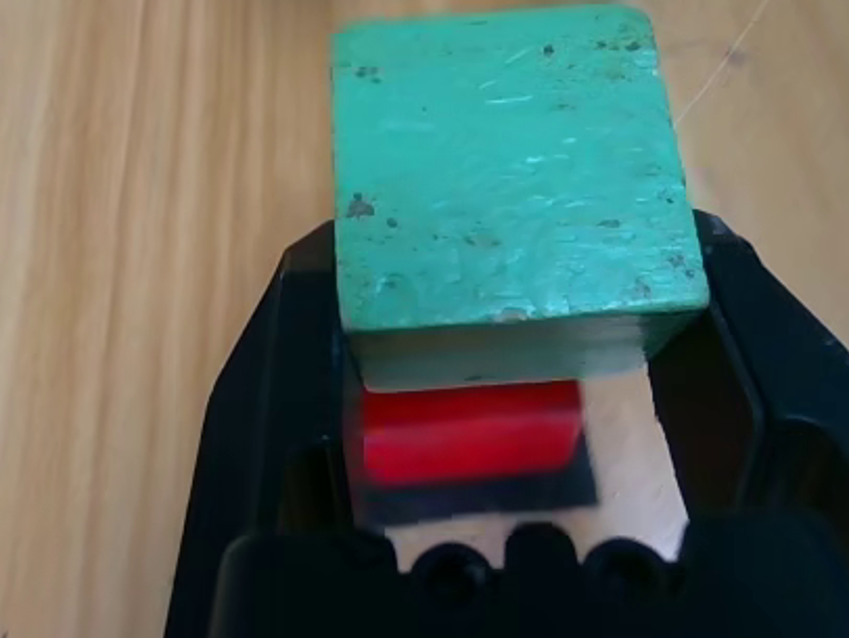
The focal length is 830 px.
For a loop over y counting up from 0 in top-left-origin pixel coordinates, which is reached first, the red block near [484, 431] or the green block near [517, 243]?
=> the green block
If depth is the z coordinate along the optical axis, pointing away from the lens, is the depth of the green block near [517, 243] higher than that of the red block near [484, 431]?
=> no
